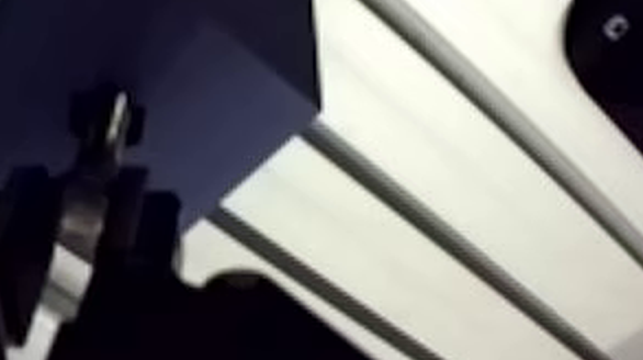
I'd like the distance from the camera to the bolt at (104, 132).
=> 188 mm
Estimate the distance from the camera to the spot at (20, 143).
=> 202 mm
From where this photo was taken, how far away is the spot at (391, 117)?
=> 286 mm
Which object lies further away from the lens, the spot at (23, 319) or the spot at (16, 1)?
=> the spot at (16, 1)
